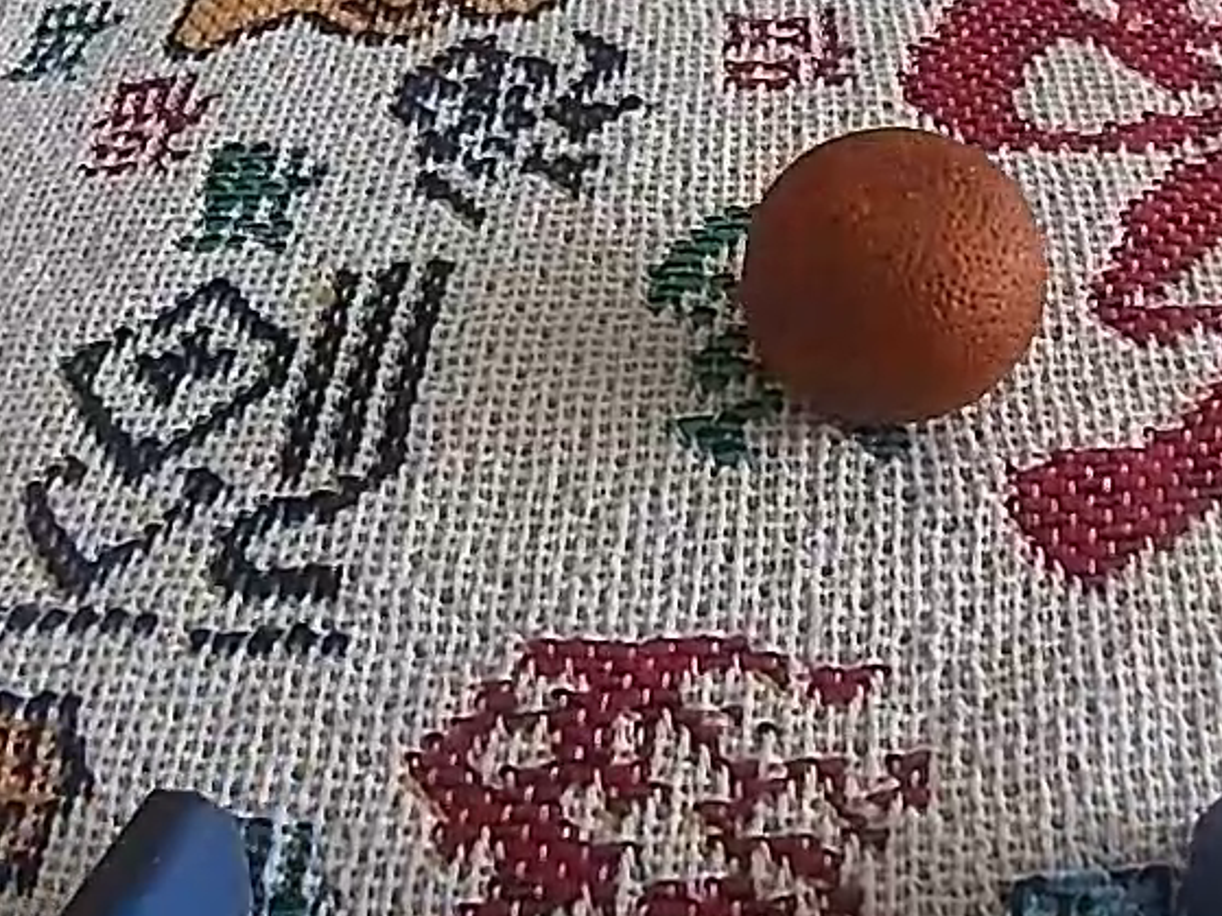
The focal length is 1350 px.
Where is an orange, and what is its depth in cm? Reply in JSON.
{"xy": [890, 278], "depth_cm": 13.2}
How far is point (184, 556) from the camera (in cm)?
14.0
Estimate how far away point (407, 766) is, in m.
0.13
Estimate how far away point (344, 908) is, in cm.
11.8
